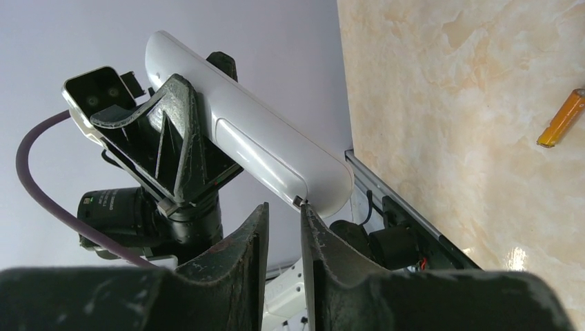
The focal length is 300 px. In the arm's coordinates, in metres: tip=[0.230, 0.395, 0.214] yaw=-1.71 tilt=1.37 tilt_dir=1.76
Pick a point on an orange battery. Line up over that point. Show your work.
Orange battery: at (543, 141)
Where the gripper would land: (341, 196)
Offset right in the picture ≈ -0.019 m (measured in the arm's xy plane; from this camera angle, the point appears right of the landing spot)
Offset up in the picture ≈ -0.038 m (measured in the arm's xy plane; from this camera angle, the point appears above the landing spot)
Picture right, in the arm's axes = (cos(yaw), sin(yaw)) = (cos(-1.71), sin(-1.71)) = (-0.139, -0.990)
Picture up, in the arm's axes = (-sin(yaw), cos(yaw)) = (0.990, -0.139)
Move = offset right · picture right + offset up · picture up = -0.019 · (-0.139, -0.990) + (-0.038) · (0.990, -0.139) = (-0.035, 0.024) m
Goal = tip + move = (0.230, 0.395) + (-0.035, 0.024) = (0.195, 0.419) m
Length of the move = √((-0.035)² + 0.024²) = 0.042 m
Lined up already (within 0.02 m)? 0.042 ≥ 0.02, so no
